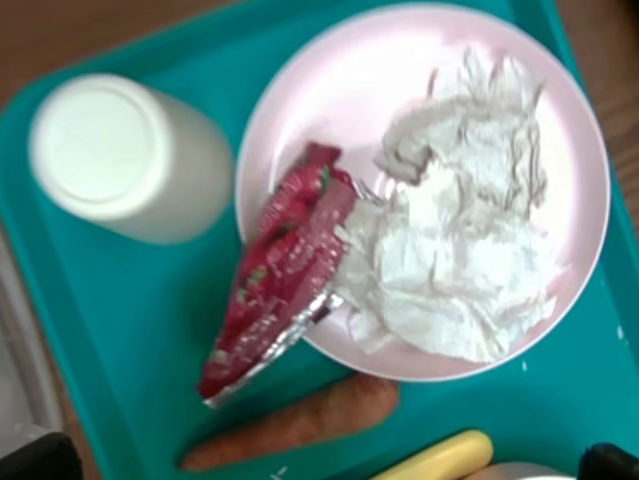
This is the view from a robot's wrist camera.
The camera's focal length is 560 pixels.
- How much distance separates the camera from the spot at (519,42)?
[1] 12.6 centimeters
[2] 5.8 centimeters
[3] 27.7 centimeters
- [3]
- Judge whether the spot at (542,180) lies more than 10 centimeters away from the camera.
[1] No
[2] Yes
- [2]
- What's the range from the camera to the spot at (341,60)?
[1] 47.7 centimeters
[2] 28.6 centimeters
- [2]
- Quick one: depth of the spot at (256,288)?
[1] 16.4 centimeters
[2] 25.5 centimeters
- [2]
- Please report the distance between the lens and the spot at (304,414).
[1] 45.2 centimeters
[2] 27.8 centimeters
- [2]
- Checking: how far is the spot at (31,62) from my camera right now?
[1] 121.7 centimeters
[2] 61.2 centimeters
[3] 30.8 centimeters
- [3]
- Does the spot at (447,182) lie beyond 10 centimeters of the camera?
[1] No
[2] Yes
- [2]
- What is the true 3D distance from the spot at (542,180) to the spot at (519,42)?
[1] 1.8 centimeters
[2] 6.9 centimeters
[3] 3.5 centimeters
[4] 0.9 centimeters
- [2]
